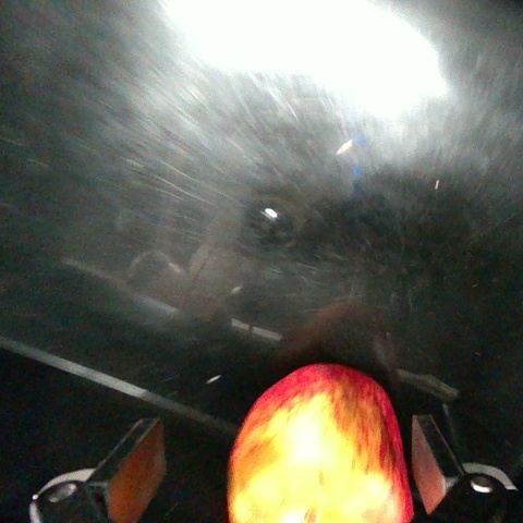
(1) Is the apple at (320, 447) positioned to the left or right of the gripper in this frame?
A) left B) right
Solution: B)
